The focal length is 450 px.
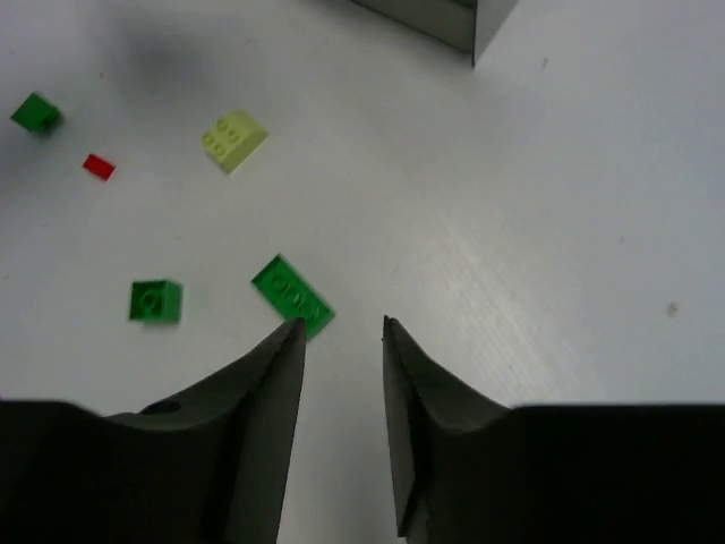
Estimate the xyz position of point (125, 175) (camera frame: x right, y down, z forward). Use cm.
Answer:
(-21.4, -9.4, 39.7)

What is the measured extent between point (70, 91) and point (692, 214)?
0.549 m

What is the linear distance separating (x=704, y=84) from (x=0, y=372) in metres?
0.606

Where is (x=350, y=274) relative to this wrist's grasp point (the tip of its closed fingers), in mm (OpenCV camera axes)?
(-3, -20, 190)

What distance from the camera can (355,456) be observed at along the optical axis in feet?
1.019

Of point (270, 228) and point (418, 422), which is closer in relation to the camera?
point (418, 422)

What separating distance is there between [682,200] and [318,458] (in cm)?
31.4

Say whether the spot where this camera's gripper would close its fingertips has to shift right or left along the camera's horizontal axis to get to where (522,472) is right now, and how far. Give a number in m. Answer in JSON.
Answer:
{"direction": "right", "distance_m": 0.021}

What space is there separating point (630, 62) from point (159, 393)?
44.5 centimetres

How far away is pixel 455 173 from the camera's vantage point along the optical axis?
1.120 feet

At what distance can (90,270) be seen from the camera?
0.383 m

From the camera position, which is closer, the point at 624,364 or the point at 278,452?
the point at 278,452

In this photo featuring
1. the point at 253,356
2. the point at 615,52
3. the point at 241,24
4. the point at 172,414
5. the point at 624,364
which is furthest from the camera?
the point at 241,24

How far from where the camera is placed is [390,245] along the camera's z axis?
13.35 inches

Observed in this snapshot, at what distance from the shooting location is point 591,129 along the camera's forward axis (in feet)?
1.080

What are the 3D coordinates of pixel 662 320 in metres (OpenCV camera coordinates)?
(0.201, 0.028, 0.294)

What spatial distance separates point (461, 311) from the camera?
31.9cm

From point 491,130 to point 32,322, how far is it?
0.419 meters

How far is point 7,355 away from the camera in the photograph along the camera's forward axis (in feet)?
1.245

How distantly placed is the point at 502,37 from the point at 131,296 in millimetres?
363

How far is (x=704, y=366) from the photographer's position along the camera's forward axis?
11.17 inches

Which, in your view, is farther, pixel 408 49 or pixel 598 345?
pixel 408 49

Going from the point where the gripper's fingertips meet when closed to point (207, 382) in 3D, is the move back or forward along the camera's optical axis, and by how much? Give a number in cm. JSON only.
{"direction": "back", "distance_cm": 5.8}

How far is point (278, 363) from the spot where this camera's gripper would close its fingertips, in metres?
0.042

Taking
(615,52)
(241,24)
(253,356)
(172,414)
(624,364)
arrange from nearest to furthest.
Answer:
(172,414)
(253,356)
(624,364)
(615,52)
(241,24)

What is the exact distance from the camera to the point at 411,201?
0.343 m

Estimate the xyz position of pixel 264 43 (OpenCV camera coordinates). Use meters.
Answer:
(-0.089, -0.214, 0.400)
